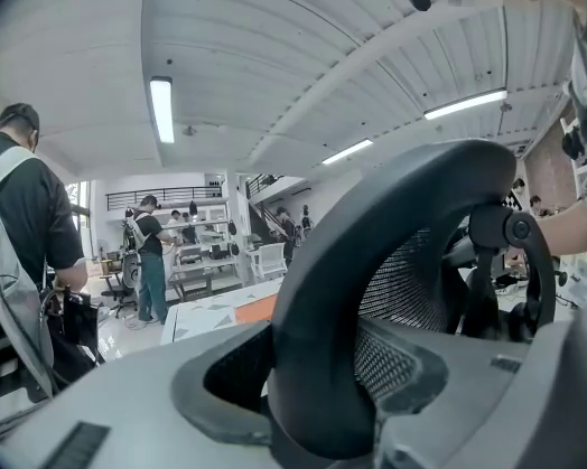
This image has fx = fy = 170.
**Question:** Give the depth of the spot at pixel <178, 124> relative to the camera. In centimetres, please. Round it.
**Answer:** That's 206 cm.

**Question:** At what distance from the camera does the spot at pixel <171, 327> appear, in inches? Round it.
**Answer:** The spot at pixel <171, 327> sits about 23 in away.

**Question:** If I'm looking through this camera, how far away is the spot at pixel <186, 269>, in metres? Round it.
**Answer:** The camera is 2.83 m from the spot at pixel <186, 269>.

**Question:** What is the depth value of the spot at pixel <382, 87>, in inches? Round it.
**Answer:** Roughly 65 in from the viewpoint.

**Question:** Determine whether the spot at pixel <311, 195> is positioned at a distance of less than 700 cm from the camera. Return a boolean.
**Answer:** True

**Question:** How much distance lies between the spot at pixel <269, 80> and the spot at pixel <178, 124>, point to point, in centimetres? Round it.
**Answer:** Roughly 154 cm.

